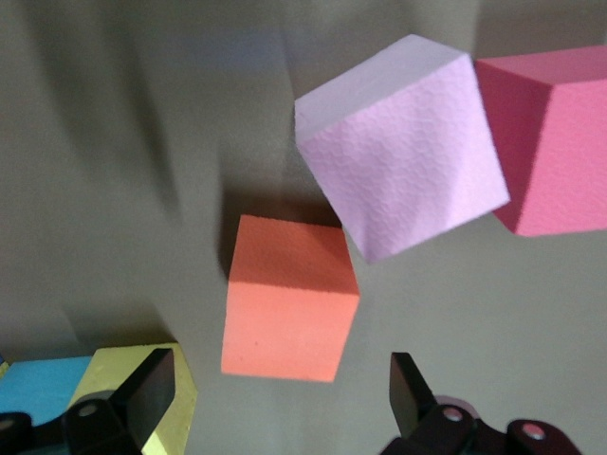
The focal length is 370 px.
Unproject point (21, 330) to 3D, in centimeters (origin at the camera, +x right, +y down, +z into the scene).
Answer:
(-19.2, 6.7, 24.6)

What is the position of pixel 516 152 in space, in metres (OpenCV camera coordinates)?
(0.082, -0.031, 0.143)

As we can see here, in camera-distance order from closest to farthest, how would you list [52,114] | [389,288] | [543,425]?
[543,425], [52,114], [389,288]

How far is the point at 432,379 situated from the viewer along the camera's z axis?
0.969ft

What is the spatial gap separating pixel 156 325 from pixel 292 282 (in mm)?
134

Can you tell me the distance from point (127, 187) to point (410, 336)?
0.691 ft

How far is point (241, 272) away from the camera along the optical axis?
6.45 inches

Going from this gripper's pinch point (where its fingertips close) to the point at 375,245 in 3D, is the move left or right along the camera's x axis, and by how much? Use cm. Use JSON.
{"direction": "right", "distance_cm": 3.8}

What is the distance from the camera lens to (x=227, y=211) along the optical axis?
205mm

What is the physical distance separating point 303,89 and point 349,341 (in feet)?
0.583

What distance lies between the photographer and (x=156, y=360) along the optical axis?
13.7 cm

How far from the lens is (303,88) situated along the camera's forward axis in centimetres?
17.2

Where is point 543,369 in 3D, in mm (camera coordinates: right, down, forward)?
(193, 112, 295)

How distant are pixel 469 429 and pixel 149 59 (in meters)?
0.185

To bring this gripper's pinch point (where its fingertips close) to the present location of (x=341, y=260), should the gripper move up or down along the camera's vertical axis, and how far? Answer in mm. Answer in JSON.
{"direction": "up", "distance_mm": 48}

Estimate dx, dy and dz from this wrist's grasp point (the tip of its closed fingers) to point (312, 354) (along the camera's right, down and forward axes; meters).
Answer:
(0.013, 0.000, 0.020)

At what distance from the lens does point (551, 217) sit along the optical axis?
0.480 feet

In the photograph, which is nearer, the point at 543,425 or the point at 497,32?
the point at 543,425

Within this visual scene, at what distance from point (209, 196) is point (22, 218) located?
104 millimetres

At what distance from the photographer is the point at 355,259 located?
228 millimetres

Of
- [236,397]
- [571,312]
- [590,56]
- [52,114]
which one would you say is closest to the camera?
[590,56]

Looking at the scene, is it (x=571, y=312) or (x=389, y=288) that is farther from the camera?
(x=571, y=312)

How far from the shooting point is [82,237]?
0.209 metres

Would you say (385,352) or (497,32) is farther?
(385,352)

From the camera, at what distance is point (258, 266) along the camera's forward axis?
0.170 meters

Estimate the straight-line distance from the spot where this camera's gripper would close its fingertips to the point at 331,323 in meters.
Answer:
0.030

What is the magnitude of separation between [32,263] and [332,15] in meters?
0.216
